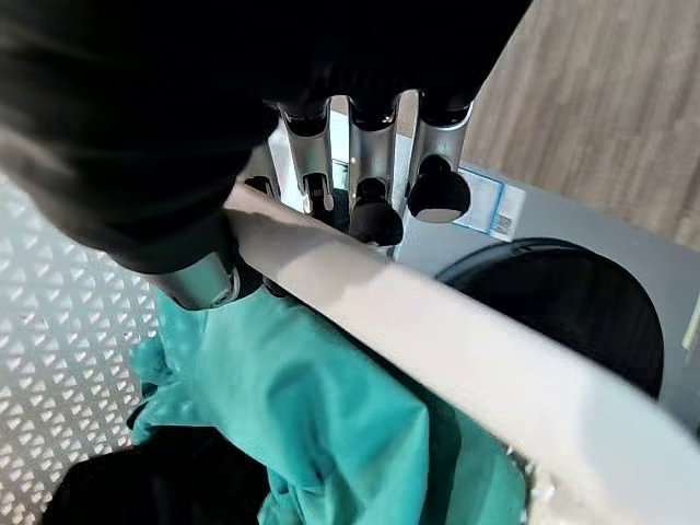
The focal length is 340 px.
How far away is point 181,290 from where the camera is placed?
0.315 ft

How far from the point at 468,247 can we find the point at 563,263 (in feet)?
0.38

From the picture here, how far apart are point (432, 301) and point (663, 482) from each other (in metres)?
0.05

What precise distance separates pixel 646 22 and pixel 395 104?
47.83 inches

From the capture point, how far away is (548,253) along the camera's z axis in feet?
1.38

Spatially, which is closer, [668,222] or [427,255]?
[427,255]

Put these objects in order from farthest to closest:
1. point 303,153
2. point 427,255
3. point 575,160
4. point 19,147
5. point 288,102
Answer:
point 575,160 > point 427,255 > point 303,153 > point 288,102 > point 19,147

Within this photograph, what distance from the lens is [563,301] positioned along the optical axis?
434 millimetres

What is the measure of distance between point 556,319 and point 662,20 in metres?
0.93

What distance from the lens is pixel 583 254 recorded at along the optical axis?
43.0cm

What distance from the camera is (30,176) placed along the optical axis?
0.06 m

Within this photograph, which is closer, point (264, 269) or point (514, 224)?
point (264, 269)

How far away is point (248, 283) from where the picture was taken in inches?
4.50

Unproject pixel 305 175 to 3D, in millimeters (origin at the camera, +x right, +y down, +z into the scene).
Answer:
(-12, -43, 143)

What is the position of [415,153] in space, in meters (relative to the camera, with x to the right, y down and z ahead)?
(0.029, -0.044, 0.123)

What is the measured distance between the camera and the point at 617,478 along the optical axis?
0.06m

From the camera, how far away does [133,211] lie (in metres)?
0.07

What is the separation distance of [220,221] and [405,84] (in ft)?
0.20

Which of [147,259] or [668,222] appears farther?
[668,222]

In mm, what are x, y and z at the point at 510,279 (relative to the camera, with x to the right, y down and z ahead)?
(209, 2, 413)

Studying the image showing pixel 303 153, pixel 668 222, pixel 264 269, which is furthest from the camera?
pixel 668 222

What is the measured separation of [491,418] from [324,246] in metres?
0.06

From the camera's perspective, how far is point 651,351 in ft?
1.59
